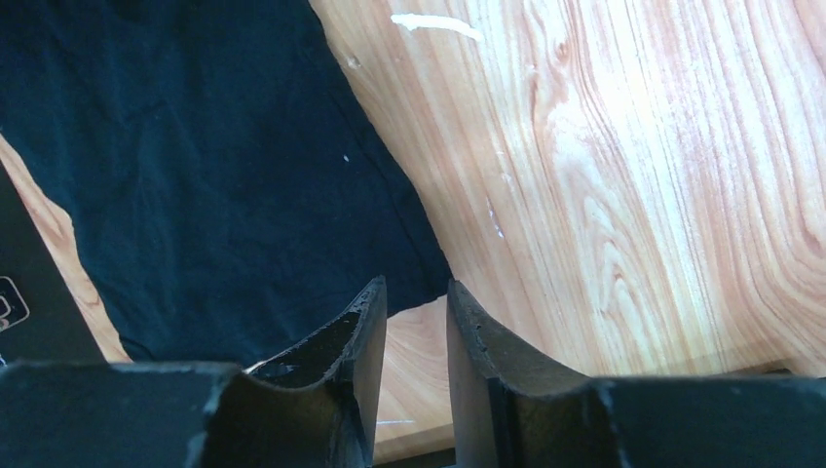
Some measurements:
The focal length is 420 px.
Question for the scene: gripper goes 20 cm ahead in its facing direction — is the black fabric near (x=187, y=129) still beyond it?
No

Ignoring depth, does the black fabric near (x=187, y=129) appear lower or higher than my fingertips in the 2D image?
Higher

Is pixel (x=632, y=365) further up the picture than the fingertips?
No

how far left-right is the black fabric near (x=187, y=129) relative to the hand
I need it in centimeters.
Left by 9.9 cm

